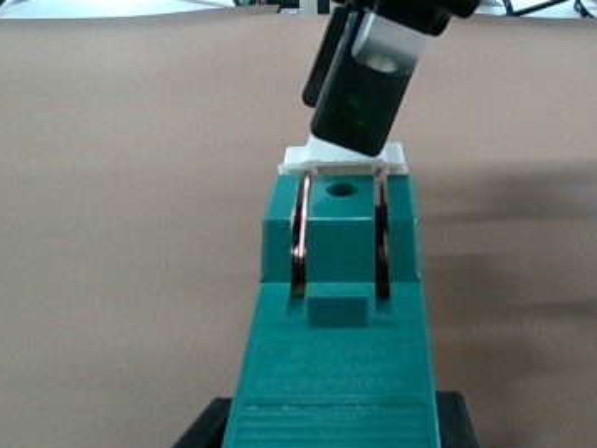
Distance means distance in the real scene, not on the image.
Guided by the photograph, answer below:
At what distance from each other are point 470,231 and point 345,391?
0.125m

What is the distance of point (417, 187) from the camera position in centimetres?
27.9

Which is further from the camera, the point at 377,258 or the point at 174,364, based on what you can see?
the point at 174,364

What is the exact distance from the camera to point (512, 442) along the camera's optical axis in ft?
0.521

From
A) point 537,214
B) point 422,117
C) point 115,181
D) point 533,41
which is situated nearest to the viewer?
point 537,214

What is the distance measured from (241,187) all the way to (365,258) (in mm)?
131

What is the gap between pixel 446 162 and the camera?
0.984 ft

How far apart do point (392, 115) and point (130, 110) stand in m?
0.232

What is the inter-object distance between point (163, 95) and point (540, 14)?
0.374 metres

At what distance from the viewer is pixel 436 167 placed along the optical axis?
11.61 inches

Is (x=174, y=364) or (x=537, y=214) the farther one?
(x=537, y=214)

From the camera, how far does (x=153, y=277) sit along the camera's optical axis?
232 millimetres

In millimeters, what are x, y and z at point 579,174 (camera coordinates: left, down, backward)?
(-128, -22, -283)

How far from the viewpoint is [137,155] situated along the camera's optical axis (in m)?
0.322

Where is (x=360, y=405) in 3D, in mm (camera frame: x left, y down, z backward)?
(-13, 37, -134)

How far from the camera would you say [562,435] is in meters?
0.159

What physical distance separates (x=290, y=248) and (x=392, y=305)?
0.098 feet

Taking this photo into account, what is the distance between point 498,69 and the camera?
41.9 cm

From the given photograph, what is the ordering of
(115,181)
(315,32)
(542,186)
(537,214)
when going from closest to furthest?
(537,214) → (542,186) → (115,181) → (315,32)

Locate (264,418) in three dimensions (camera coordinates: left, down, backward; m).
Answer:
(0.006, 0.038, -0.134)

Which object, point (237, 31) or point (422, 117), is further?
point (237, 31)

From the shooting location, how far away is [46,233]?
0.858 feet

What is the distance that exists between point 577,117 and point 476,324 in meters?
0.196
